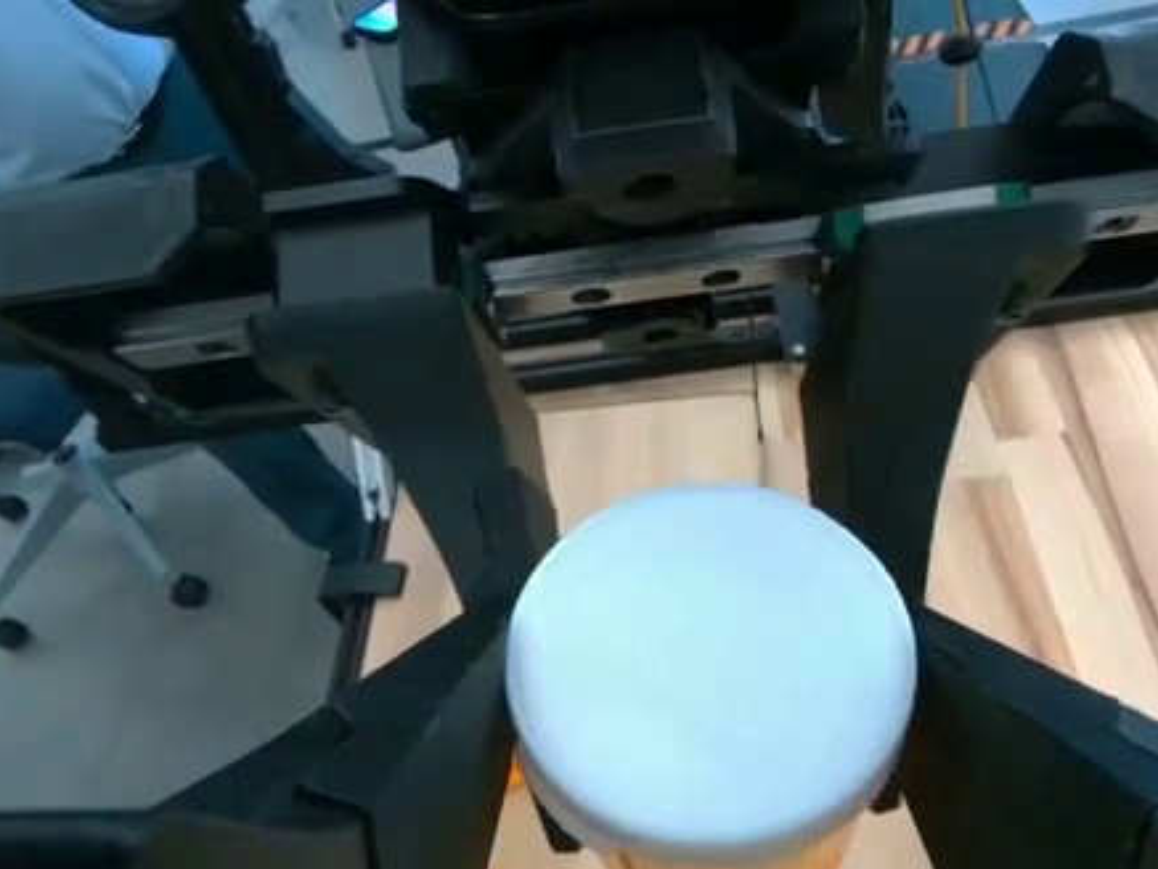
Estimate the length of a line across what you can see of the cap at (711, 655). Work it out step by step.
True size ≈ 4.2 cm
Edge pixels: (711, 486), (711, 859)
Size in the image = 859 - 486 = 373 px
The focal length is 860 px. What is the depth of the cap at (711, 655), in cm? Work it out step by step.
Distance = focal length × true size / size in the image = 860 × 4.2 / 373 = 9.7 cm
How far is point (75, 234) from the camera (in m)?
0.11
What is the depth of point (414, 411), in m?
0.12
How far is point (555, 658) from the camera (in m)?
0.09
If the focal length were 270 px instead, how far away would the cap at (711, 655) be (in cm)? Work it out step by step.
Distance = focal length × true size / size in the image = 270 × 4.2 / 373 = 3.0 cm
